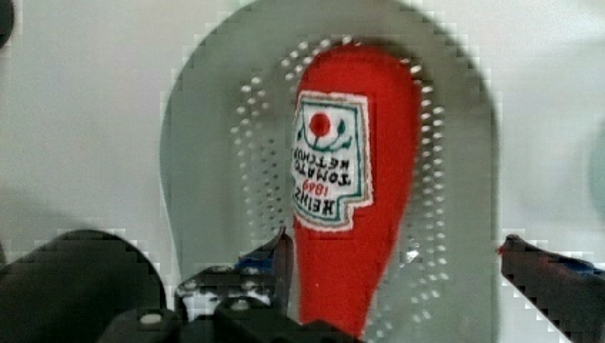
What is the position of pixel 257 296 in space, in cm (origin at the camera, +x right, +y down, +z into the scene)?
(-1.2, 3.1, 10.8)

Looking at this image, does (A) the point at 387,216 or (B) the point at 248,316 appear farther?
(A) the point at 387,216

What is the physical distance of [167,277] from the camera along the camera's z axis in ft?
0.903

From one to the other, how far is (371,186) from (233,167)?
0.092 meters

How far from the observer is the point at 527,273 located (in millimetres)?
152

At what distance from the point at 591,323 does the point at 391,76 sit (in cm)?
13.4

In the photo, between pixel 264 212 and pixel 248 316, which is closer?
pixel 248 316

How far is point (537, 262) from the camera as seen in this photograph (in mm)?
147

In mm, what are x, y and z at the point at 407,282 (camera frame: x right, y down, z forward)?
(61, 70, 271)

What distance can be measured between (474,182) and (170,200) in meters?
0.180

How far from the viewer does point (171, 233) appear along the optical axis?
0.273 metres

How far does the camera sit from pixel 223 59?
0.252 m

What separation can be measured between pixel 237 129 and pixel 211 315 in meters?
0.167

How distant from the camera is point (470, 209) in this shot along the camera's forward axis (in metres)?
0.254

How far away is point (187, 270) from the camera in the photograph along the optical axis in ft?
0.903

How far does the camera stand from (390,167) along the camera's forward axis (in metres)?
0.219

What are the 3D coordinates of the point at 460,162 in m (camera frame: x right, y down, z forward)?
(0.086, -0.003, 0.250)

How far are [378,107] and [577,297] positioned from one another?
4.60 inches

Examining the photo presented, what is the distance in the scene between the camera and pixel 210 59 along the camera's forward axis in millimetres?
252

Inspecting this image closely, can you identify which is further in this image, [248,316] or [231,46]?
[231,46]

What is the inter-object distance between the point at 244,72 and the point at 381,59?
0.270 feet
